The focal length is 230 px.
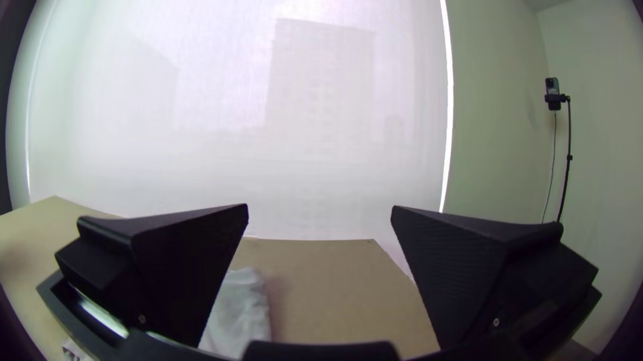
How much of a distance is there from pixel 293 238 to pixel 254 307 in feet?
1.10

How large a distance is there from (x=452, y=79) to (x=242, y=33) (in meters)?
0.68

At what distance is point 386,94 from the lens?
62.7cm

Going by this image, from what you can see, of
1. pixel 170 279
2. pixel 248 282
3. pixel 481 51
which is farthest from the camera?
pixel 481 51

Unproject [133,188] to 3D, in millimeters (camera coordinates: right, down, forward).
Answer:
(-549, 107, 506)

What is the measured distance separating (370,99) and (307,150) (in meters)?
0.23

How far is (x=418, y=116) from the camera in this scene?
65.3 cm

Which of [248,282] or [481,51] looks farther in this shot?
[481,51]

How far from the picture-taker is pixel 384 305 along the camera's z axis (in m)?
0.31

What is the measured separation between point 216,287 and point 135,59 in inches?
29.28

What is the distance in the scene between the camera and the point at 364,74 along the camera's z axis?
0.61 metres

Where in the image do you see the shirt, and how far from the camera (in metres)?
[240,315], 0.249 metres

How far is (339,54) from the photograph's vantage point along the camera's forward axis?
594 mm

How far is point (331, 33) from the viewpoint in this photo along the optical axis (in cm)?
58.5

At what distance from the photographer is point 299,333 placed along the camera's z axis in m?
0.24

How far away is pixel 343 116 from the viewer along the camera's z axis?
608mm

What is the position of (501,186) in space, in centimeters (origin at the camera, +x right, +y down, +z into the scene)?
(48.2, 9.2, 46.8)
